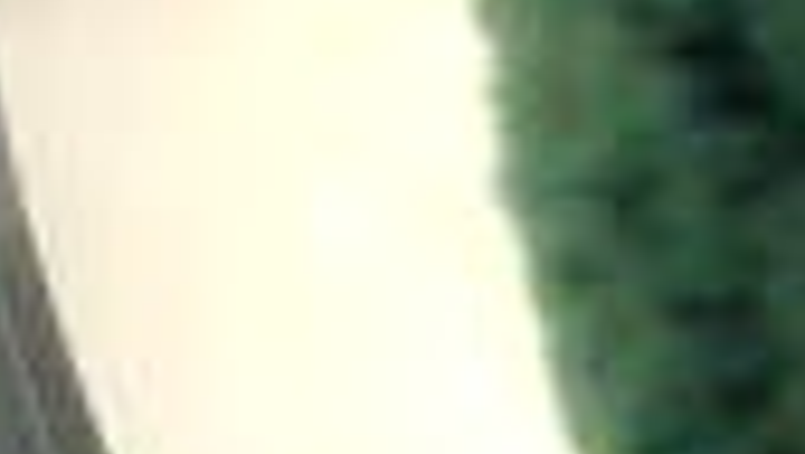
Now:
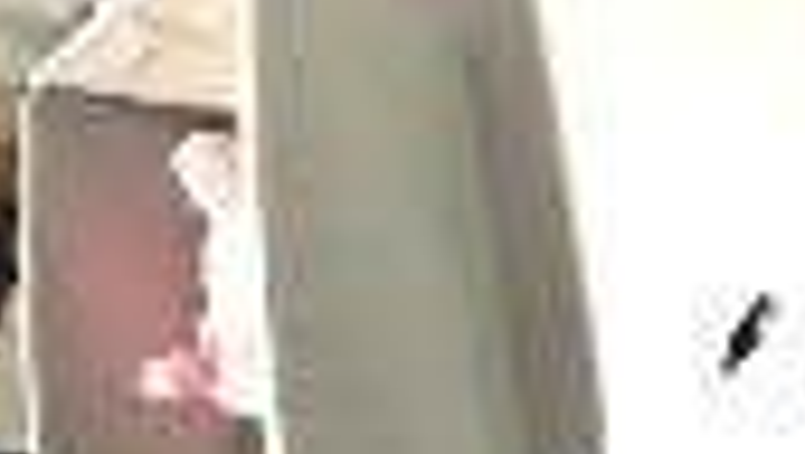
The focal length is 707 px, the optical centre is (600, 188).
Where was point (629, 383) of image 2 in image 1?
out of view
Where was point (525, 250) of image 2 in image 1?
out of view
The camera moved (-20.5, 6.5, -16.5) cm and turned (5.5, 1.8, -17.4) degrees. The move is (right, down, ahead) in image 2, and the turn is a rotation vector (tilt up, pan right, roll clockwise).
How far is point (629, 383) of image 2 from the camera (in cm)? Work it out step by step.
Match in image 1: out of view, so can't triangulate
Estimated depth ≈ 35.0 cm
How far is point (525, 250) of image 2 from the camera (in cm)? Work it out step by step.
Match in image 1: out of view, so can't triangulate
Estimated depth ≈ 38.5 cm
